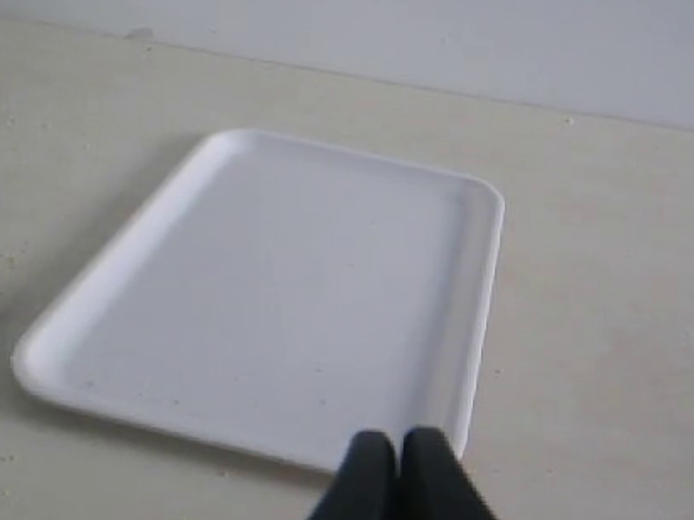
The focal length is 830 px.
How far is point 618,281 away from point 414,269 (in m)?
0.121

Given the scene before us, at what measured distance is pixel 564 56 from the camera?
0.635 metres

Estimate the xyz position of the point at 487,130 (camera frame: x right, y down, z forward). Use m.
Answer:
(0.105, -0.097, 0.617)

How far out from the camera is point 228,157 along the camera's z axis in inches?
21.13

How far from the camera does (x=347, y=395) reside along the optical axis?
37.5 cm

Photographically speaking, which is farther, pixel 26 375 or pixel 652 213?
pixel 652 213

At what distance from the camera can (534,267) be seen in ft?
1.556

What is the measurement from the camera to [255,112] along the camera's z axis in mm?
594

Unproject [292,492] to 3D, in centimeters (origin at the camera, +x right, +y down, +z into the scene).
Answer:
(-2.1, 9.1, 32.9)

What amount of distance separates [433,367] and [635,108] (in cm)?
36.0

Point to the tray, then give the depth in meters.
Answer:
(276, 292), 0.429 meters

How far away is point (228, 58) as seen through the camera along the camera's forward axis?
66.5cm

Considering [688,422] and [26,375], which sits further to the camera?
[688,422]

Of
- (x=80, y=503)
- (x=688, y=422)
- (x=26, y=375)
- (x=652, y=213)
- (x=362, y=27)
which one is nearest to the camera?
(x=80, y=503)

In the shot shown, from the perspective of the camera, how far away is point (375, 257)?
1.528 feet

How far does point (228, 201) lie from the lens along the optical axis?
1.623ft

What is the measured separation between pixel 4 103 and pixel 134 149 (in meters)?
0.097

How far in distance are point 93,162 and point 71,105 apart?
7.7 cm
